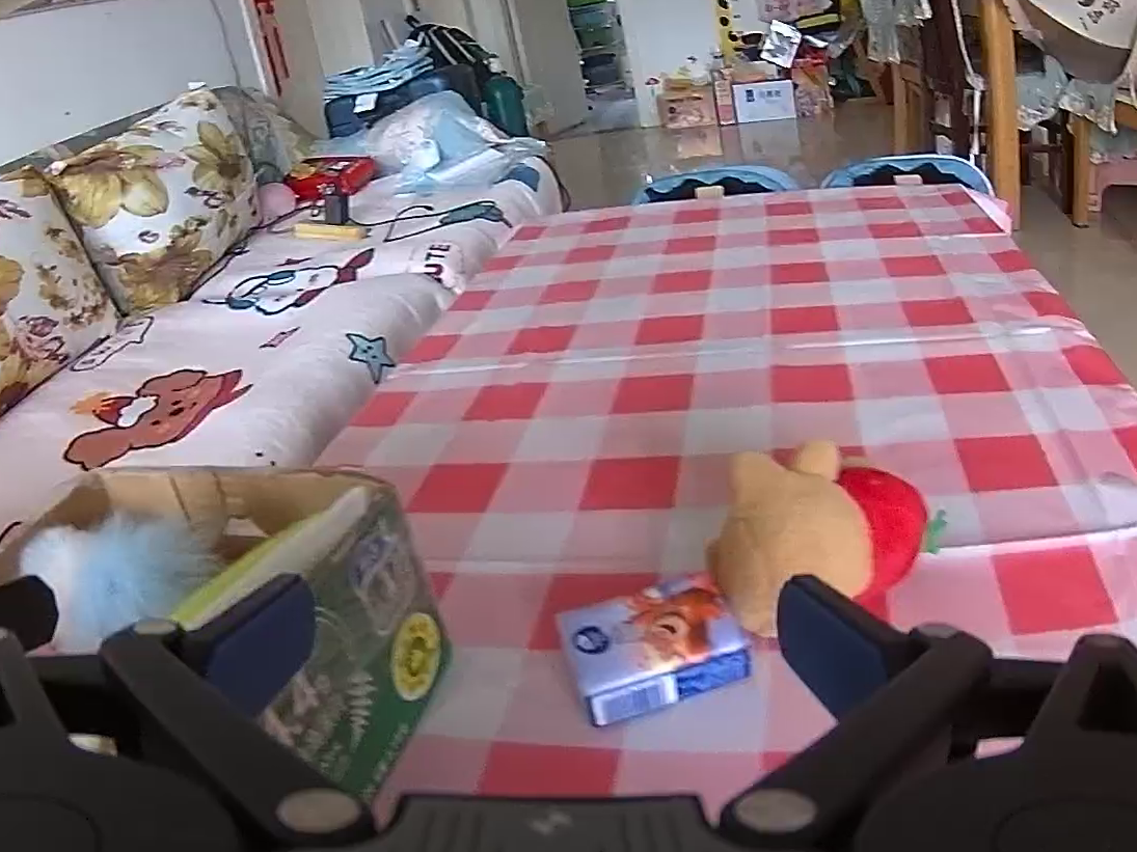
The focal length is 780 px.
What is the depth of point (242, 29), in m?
2.021
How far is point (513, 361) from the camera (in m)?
0.628
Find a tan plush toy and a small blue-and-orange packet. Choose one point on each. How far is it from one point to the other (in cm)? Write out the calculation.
Tan plush toy: at (804, 543), depth ≈ 28.1 cm
Small blue-and-orange packet: at (655, 649), depth ≈ 29.9 cm
Difference in the image plane ≈ 7.1 cm
Depth difference = 29.9 - 28.1 = 1.8 cm
Distance = √(difference in the image plane² + depth difference²) = √(7.1² + 1.8²) = 7.3 cm
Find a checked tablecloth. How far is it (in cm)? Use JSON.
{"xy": [762, 350], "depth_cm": 56.1}
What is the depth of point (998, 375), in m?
0.462
